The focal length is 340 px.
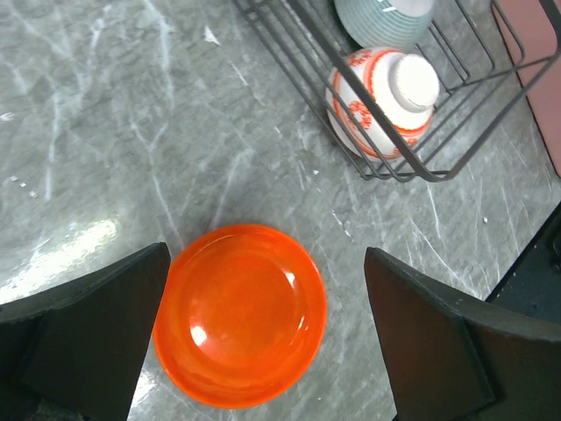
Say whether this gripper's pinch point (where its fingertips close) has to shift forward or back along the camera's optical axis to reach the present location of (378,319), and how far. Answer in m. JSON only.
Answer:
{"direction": "back", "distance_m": 0.020}

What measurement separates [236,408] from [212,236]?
141mm

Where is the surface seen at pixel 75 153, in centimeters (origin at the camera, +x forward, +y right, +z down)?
(26.6, -15.9, -4.7)

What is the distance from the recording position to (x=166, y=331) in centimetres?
26.6

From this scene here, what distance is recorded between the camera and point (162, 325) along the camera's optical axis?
264 millimetres

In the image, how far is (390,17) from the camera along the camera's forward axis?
0.321 m

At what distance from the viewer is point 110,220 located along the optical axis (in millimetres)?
271

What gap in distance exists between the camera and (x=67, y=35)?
0.270 m

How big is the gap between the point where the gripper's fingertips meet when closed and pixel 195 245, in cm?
14.1

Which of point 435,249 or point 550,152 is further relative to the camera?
point 550,152

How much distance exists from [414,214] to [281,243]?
6.78 inches

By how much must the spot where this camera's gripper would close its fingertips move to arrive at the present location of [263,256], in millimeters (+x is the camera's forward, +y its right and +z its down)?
(158, -8, 21)

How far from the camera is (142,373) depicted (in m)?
0.270

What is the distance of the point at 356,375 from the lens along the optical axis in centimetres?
34.2

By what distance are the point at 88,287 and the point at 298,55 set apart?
0.320 meters

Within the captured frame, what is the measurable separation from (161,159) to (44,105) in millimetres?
94

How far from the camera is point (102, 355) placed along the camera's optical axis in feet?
0.313

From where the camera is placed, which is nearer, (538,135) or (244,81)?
(244,81)

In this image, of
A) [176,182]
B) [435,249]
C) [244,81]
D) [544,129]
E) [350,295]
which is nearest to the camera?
[176,182]

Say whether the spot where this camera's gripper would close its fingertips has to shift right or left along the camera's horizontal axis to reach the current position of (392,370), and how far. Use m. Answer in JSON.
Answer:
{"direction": "right", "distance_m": 0.044}

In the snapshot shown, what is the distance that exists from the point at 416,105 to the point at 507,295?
29.6cm

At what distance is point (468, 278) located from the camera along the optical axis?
411mm

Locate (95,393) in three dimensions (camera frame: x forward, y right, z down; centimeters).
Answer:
(9.2, -5.0, 4.9)

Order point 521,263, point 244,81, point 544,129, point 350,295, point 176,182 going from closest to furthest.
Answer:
point 176,182
point 244,81
point 350,295
point 521,263
point 544,129

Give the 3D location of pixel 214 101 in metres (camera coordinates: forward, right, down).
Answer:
(0.311, -0.059, -0.101)

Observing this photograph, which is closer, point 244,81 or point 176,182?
point 176,182

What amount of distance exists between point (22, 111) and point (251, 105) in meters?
0.182
